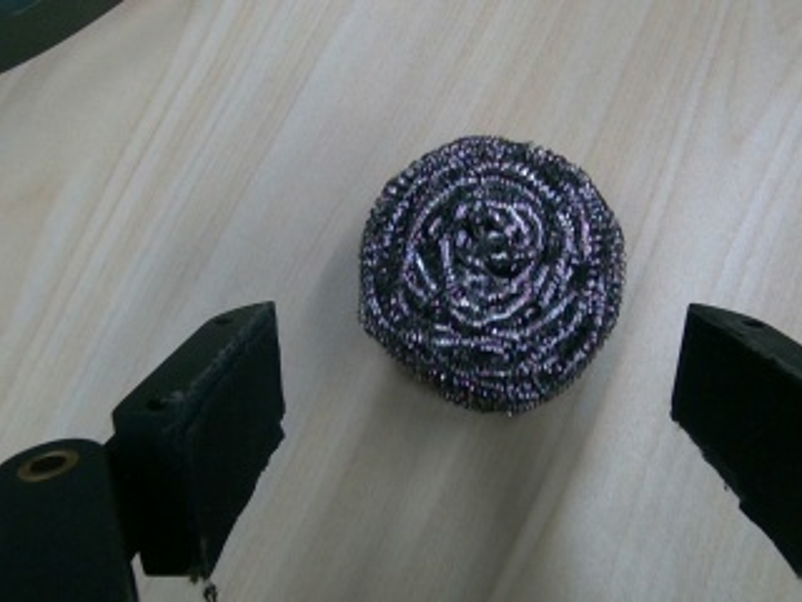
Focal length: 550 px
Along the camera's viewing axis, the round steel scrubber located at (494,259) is 0.11 m out.
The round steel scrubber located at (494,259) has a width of 0.05 m.
